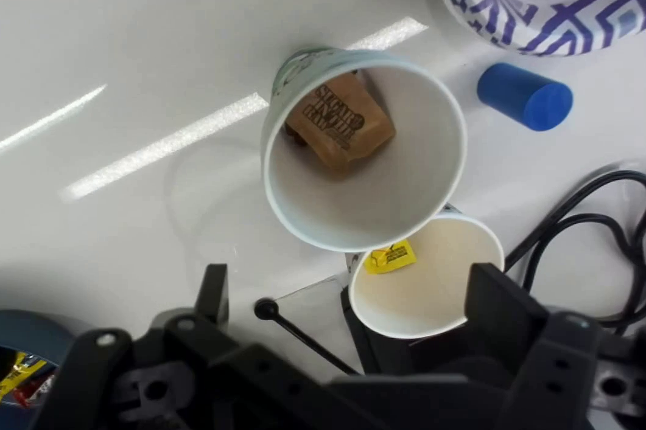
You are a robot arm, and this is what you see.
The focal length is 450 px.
1. Planning a pinch grasp on the blue cylinder at <522, 97>: how wide is it? Use metres.
0.031 m.
2. Okay, and how long is the blue cylinder at <522, 97>? Use metres.
0.062 m.
3. what depth is the blue cylinder at <522, 97> at
Use metres.
0.265 m.
